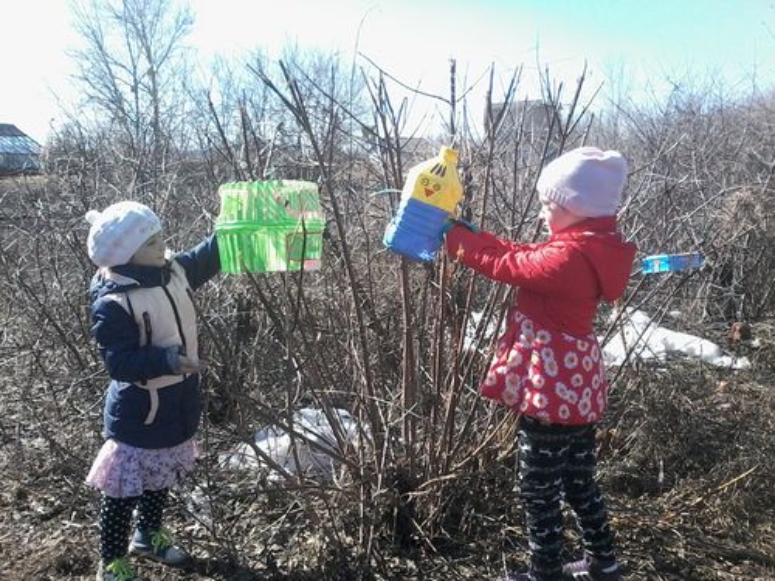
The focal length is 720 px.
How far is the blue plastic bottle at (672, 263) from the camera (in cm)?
234.6
